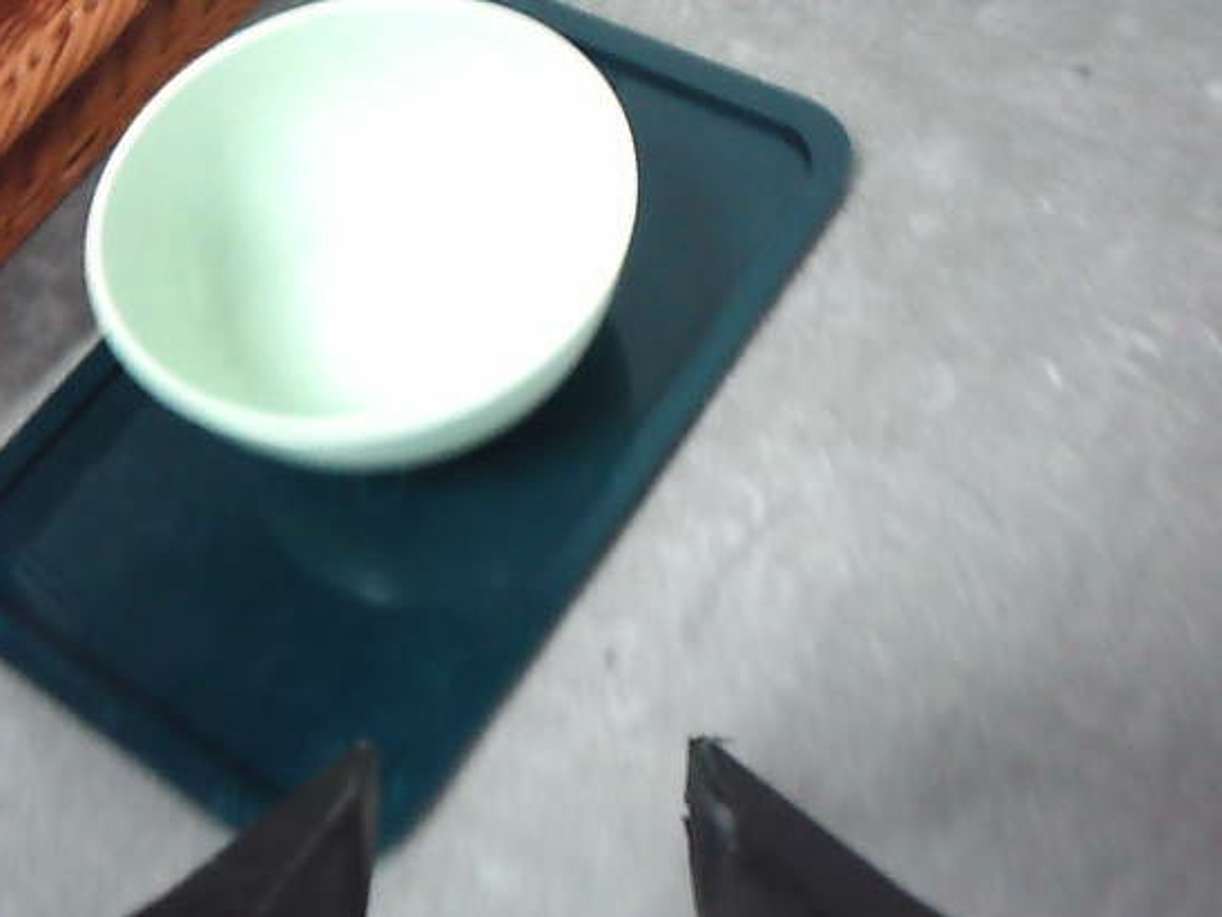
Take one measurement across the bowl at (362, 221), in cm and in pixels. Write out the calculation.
Real span: about 13.0 cm
Edges: (88, 235), (629, 235)
Apparent span = 629 - 88 = 541 px
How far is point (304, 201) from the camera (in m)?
0.29
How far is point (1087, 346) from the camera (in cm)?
27.9
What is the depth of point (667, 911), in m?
0.23
